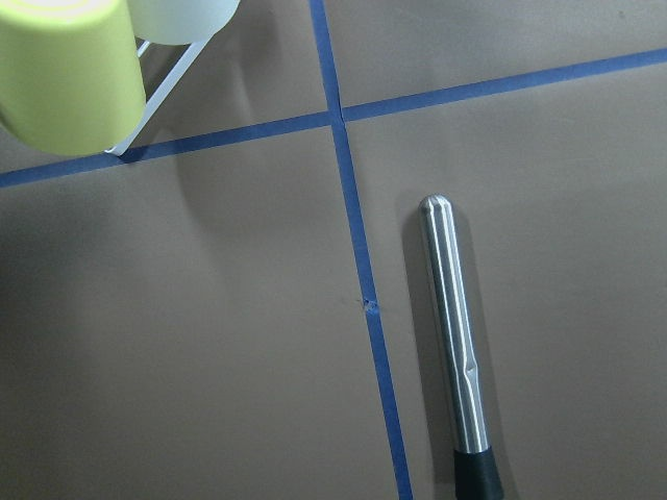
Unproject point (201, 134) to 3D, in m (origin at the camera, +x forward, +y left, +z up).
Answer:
(0.340, 0.093, 0.083)

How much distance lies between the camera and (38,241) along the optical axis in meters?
0.343

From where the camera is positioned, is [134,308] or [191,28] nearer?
[191,28]

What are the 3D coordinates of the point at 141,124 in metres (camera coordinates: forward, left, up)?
(0.336, 0.134, 0.089)

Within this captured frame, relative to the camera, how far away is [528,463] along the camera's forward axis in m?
0.344

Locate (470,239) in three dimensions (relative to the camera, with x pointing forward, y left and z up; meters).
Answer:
(0.340, -0.096, 0.010)

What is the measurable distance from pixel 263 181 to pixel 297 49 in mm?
95

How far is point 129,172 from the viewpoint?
0.341m

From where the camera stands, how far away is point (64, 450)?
0.347 metres

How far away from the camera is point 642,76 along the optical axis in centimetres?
33.4

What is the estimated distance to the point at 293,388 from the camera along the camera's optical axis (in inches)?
13.55

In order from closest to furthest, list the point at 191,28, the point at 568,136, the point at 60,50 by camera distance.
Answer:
1. the point at 60,50
2. the point at 191,28
3. the point at 568,136

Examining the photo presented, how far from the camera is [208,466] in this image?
34.7 cm

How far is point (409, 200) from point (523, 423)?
17.8cm

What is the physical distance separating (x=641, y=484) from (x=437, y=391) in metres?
0.161

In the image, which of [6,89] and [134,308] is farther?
[134,308]

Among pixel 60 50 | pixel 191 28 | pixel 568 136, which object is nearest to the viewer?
pixel 60 50

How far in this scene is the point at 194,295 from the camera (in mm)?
343

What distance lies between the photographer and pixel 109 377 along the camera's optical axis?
34.5cm

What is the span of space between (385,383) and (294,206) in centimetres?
14.1

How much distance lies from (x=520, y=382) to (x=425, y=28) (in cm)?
25.7

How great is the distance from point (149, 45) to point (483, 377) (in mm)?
329
